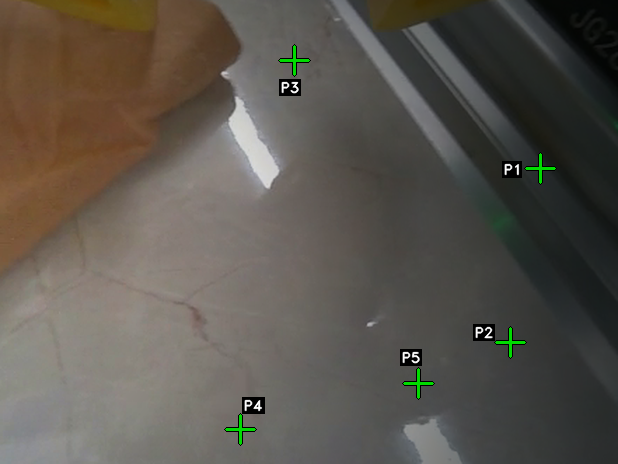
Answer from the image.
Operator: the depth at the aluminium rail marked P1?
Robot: Somewhere near 13.2 centimeters.
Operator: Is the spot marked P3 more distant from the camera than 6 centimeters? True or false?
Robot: true
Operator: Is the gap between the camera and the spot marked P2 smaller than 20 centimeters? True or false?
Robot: true
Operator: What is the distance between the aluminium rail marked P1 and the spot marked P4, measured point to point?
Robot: roughly 9.3 centimeters
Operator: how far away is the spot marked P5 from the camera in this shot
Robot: 8.7 centimeters, roughly.
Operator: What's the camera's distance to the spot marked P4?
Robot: 7.9 centimeters or so.
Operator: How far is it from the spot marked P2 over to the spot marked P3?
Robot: Roughly 6.7 centimeters in a straight line.
